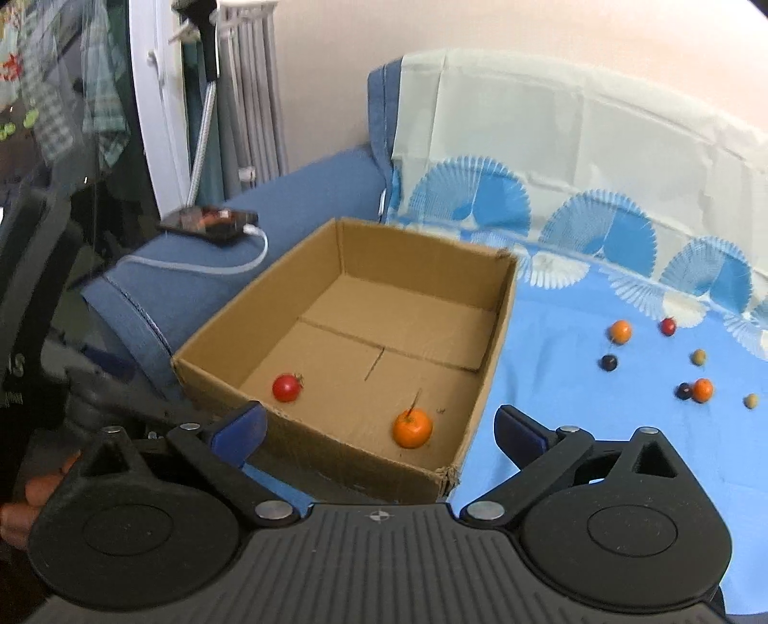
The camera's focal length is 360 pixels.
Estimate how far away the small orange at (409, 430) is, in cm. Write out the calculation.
Actual size ~ 4.1 cm
Endpoints: (397, 443), (426, 414)
Size in pixels = sqrt((426 - 397)**2 + (443 - 414)**2) = 41 px
Depth = focal length * actual size / size in pixels = 360 * 4.1 / 41 = 36.0 cm
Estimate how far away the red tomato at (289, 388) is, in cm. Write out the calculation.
Actual size ~ 3.4 cm
Endpoints: (272, 388), (302, 388)
Size in pixels = 302 - 272 = 30 px
Depth = focal length * actual size / size in pixels = 360 * 3.4 / 30 = 40.8 cm
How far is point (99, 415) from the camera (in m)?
0.102
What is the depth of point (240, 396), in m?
0.276
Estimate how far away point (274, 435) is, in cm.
28.5
